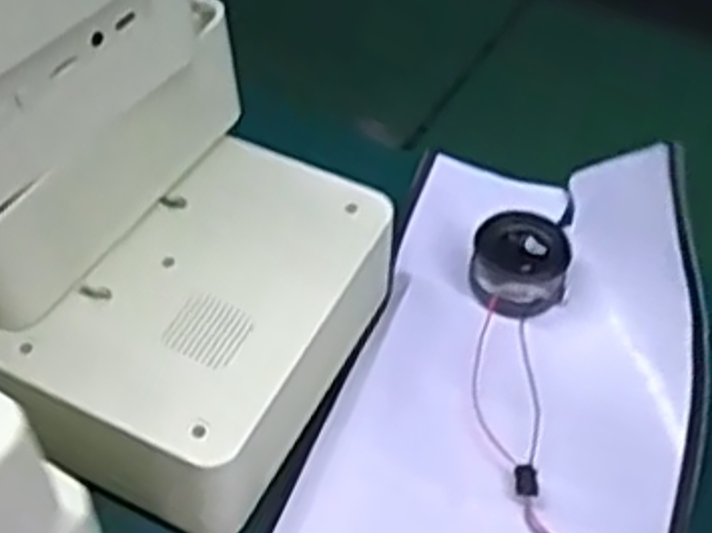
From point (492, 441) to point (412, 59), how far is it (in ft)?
0.803

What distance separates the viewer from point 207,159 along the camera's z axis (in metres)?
0.445

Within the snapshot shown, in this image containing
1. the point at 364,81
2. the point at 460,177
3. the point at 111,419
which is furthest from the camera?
the point at 364,81

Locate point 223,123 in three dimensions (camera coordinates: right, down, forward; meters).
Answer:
(-0.052, -0.056, 0.442)

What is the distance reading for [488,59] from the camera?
1.965 feet

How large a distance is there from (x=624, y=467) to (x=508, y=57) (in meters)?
0.255

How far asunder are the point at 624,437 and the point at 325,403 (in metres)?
0.111

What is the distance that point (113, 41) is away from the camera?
36.9 cm

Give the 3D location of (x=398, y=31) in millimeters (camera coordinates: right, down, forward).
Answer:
(21, -124, 605)

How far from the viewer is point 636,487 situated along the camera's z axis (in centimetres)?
42.1

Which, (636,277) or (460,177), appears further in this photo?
(460,177)

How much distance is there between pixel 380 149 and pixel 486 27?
0.368ft

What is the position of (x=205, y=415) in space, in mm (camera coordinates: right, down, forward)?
(-50, 50, 373)

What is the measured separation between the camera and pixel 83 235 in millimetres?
395

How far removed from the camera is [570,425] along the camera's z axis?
432 mm

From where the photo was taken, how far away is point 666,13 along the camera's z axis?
640 mm

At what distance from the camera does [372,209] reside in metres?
0.438

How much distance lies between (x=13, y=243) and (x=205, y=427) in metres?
0.089

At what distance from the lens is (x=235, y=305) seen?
15.78 inches

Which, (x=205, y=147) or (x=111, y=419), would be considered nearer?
(x=111, y=419)

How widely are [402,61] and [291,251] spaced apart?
209 mm

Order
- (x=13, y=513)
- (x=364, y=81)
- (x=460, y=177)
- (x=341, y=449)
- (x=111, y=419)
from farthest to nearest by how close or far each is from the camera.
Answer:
(x=364, y=81) → (x=460, y=177) → (x=341, y=449) → (x=111, y=419) → (x=13, y=513)

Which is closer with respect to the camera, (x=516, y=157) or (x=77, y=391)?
(x=77, y=391)
